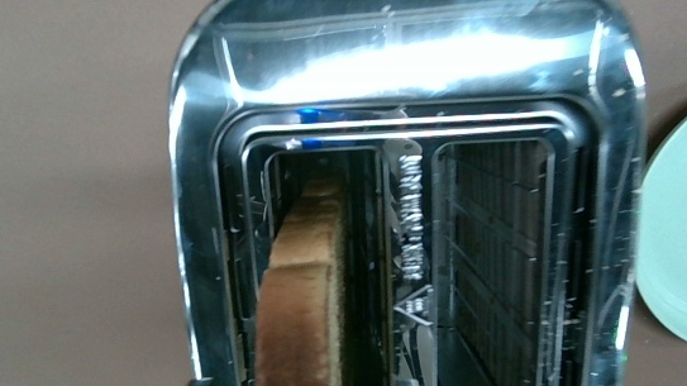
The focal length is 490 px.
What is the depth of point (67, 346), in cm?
36.1
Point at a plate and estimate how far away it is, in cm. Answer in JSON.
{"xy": [686, 261], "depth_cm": 34.7}
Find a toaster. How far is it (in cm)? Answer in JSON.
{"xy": [470, 85], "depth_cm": 14.2}
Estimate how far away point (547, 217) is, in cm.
15.7
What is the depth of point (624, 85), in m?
0.15
